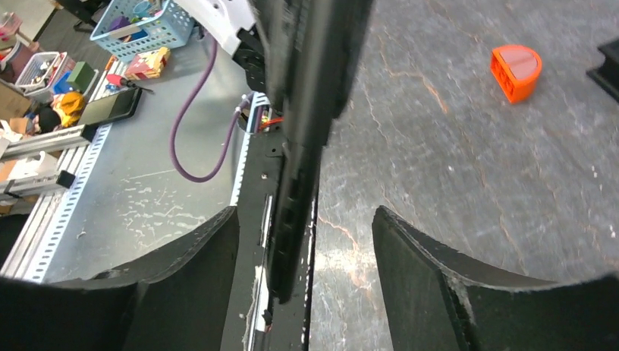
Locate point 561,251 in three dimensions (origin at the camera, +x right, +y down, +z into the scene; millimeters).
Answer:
(233, 70, 300)

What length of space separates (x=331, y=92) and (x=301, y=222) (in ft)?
0.14

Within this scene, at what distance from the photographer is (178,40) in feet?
2.32

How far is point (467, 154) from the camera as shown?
0.38 m

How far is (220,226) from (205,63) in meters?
0.62

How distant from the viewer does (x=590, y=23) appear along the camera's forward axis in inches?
15.71

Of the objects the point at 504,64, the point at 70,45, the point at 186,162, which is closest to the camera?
the point at 504,64

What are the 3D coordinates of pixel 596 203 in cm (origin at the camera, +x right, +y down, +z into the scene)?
(27.2, 2.6, 30.8)

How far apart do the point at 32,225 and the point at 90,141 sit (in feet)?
0.62

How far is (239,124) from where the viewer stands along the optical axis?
21.10 inches

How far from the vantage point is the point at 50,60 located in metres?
2.66

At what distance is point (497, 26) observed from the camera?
447 mm

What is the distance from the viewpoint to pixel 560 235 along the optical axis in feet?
1.00

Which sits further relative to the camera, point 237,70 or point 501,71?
point 237,70

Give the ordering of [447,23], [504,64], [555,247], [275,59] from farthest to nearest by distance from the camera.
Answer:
1. [447,23]
2. [504,64]
3. [555,247]
4. [275,59]

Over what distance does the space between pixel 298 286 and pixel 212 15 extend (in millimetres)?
321

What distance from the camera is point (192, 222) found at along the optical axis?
18.59 inches

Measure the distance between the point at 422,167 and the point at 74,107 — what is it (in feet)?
8.07

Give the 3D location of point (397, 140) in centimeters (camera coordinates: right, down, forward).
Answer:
(11.2, -4.4, 41.8)

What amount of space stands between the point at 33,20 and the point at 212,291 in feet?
15.34

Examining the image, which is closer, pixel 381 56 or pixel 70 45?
pixel 381 56

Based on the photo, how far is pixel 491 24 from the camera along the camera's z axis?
45.2cm

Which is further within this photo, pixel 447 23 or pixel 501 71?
pixel 447 23
